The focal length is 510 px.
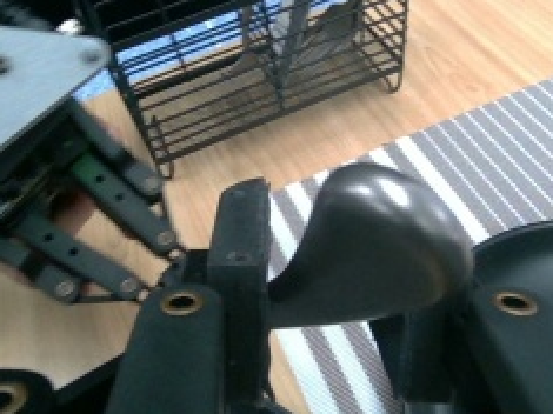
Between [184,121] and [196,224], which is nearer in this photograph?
[196,224]

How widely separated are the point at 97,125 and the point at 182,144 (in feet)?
0.681

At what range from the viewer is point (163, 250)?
0.208 meters

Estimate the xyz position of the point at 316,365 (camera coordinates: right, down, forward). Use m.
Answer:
(0.023, 0.092, 0.297)

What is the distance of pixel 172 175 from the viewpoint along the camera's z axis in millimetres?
392

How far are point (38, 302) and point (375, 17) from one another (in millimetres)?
368

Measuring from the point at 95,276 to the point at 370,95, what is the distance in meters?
0.287

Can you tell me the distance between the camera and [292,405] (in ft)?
0.942

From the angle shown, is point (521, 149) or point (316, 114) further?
point (316, 114)

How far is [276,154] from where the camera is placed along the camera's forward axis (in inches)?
15.46

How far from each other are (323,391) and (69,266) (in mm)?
162

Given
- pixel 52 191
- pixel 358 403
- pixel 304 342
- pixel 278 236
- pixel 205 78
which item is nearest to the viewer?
pixel 52 191

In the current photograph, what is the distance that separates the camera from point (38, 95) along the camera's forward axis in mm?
149

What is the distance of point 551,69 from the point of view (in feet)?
1.335

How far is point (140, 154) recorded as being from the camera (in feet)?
1.349

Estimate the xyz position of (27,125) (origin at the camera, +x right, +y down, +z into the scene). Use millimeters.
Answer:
(-74, -24, 149)

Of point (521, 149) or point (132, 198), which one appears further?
point (521, 149)

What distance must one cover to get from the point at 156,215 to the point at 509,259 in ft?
0.681

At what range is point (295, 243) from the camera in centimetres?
34.7

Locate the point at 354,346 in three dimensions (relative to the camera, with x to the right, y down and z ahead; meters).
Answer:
(0.045, 0.082, 0.301)

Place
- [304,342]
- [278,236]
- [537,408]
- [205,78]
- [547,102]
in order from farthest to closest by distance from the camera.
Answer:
[205,78] → [547,102] → [278,236] → [304,342] → [537,408]

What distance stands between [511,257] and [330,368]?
0.123 m

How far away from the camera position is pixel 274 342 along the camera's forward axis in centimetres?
31.0
